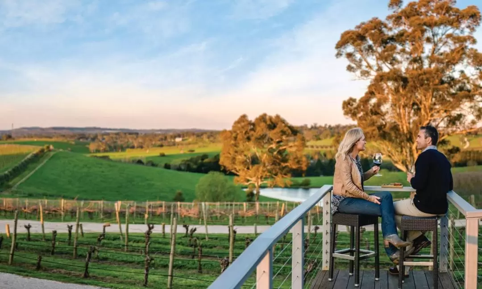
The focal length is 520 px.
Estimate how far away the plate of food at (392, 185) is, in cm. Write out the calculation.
Opposite edges: (381, 185), (403, 185)
Real span ~ 19.2 cm
Span in the image = 403 - 381 = 22 px
Depth = focal length * real span / span in the image = 520 * 19.2 / 22 = 453.8 cm
